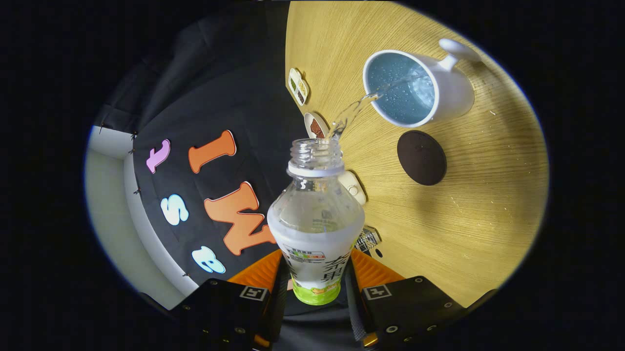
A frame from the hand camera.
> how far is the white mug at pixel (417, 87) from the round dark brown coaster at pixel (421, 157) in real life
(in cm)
About 13.1 centimeters
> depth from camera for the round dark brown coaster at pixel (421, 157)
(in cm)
About 21.2 centimeters
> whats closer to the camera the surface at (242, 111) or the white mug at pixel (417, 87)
The white mug at pixel (417, 87)
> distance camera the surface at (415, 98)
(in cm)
About 12.6 centimeters
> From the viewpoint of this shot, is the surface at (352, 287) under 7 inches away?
Yes
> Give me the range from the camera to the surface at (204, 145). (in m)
About 0.702 meters
